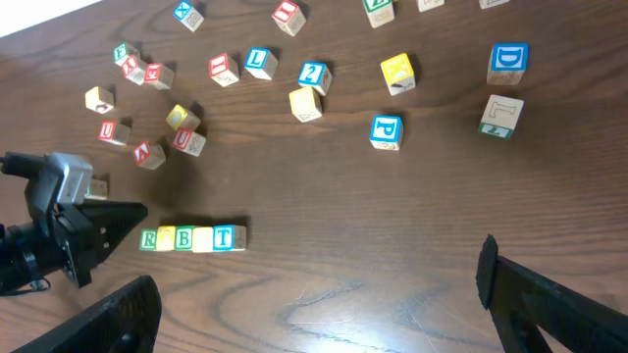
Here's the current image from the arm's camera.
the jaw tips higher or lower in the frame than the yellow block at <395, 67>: lower
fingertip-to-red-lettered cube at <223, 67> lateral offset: 12.6 centimeters to the left
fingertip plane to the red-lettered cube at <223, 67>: 39.4 centimeters
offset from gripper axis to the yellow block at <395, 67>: 9.2 centimeters to the right, then 3.4 centimeters up
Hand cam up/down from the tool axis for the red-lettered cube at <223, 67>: up
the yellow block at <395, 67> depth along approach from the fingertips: 30.1 centimeters
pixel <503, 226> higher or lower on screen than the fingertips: higher
